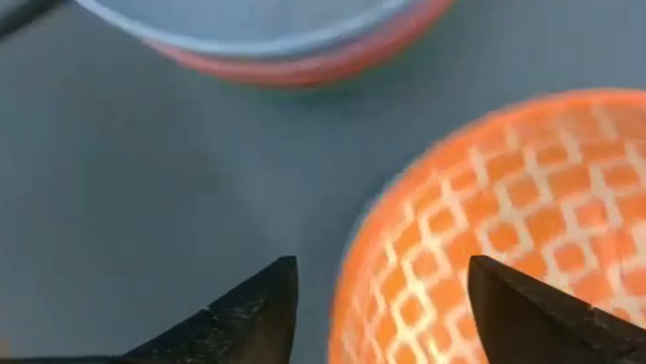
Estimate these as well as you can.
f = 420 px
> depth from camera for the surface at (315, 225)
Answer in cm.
Close to 24 cm.
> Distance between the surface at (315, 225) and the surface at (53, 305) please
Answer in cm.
They're about 16 cm apart.
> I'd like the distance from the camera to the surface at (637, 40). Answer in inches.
That's 9 in.
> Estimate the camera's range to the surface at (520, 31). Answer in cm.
Estimated at 23 cm.
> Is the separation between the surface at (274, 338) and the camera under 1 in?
nope
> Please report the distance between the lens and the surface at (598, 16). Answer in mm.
Its depth is about 226 mm.
